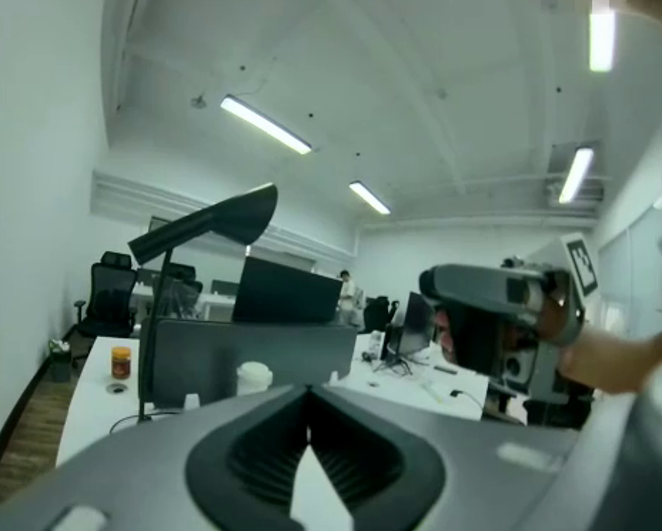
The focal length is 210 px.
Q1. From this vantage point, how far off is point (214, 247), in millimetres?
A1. 3405

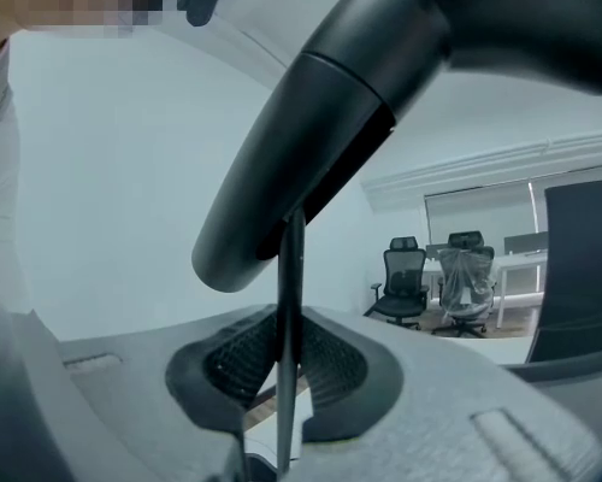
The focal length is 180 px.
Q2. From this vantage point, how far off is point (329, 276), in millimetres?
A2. 1808

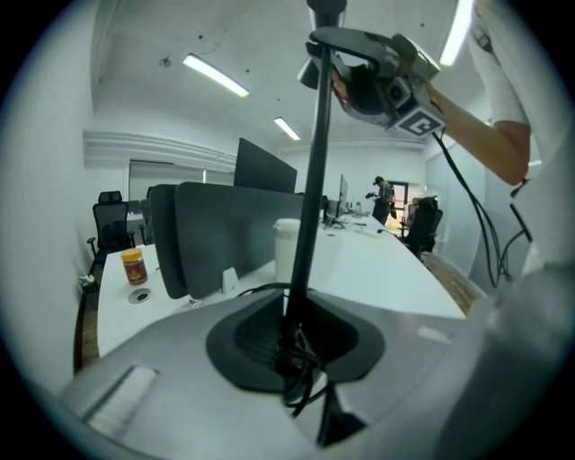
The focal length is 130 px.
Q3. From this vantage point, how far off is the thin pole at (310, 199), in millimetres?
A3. 85

